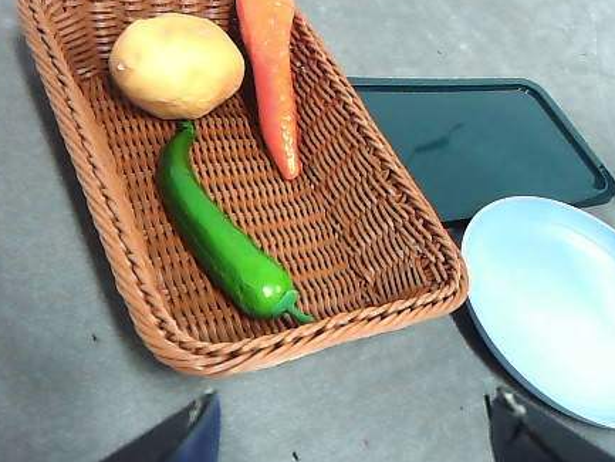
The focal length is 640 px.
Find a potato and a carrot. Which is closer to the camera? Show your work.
Potato: at (178, 66), depth ≈ 39.4 cm
Carrot: at (271, 46), depth ≈ 43.7 cm
Depths: 39.4 < 43.7
Closer: potato
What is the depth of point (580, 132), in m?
0.650
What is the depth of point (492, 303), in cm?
46.2
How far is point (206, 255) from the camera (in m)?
0.362
